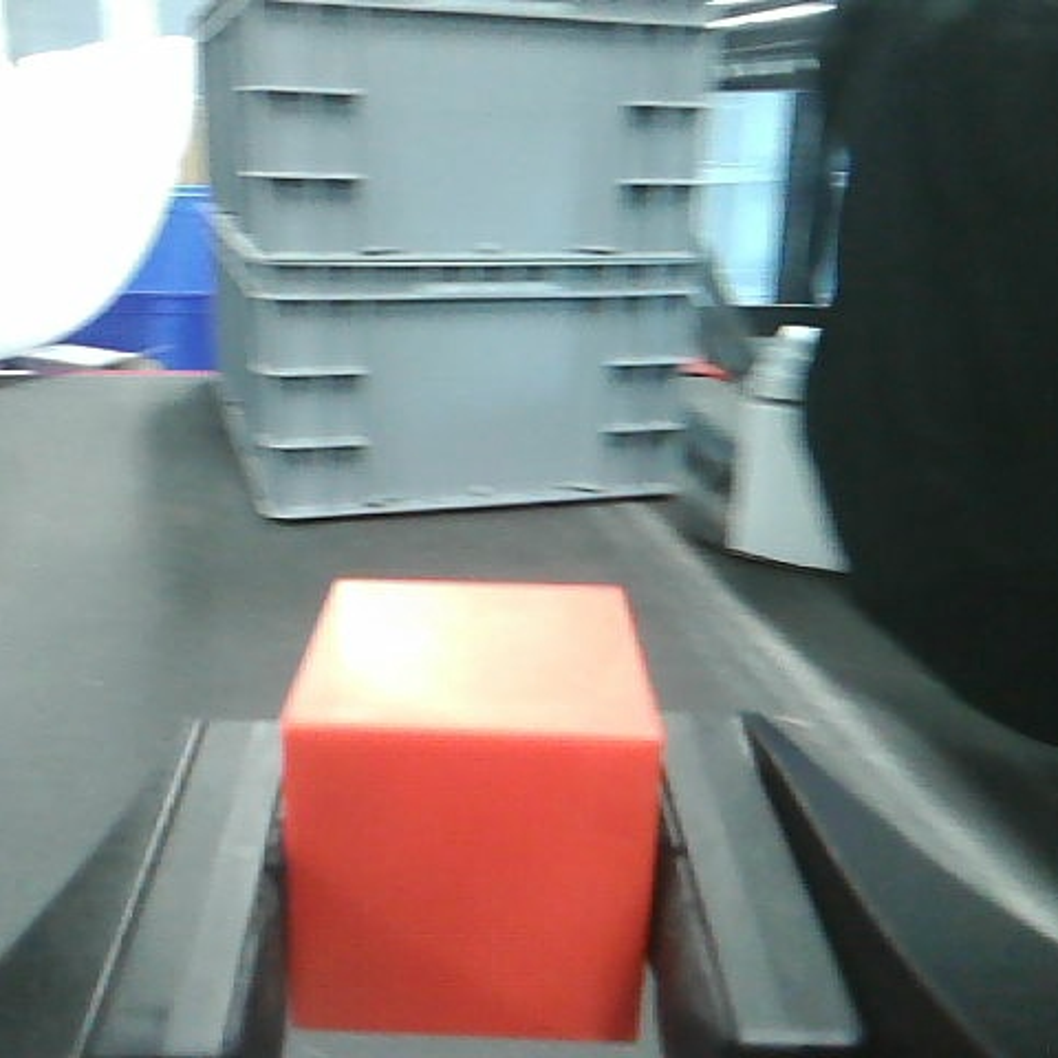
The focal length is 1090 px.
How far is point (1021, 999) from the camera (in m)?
0.065
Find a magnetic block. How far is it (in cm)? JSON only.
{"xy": [472, 726], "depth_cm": 9.1}
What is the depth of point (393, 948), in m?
0.098
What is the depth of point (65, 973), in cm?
7.4
